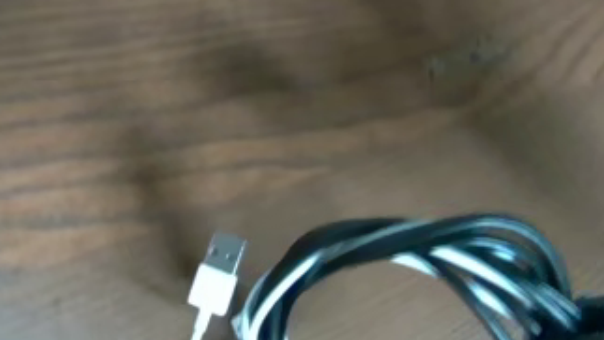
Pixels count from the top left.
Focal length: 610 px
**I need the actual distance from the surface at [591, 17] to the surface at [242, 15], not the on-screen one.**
Just about 33.5 cm.

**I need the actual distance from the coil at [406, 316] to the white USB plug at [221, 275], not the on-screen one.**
Just about 15.9 cm.

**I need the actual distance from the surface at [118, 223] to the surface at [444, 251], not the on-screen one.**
Just about 15.9 cm.

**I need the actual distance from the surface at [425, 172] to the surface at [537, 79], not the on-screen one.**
Just about 14.4 cm.

